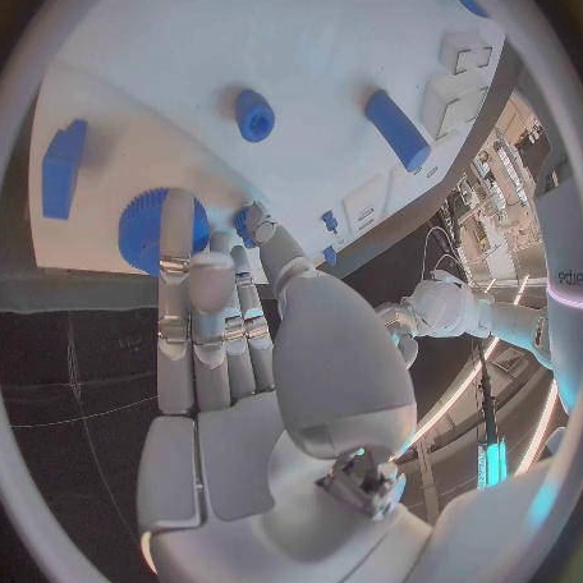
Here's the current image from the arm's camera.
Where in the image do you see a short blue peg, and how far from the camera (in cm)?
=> <255, 114>, 5.0 centimeters
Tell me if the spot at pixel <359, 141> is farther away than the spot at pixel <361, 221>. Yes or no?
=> no
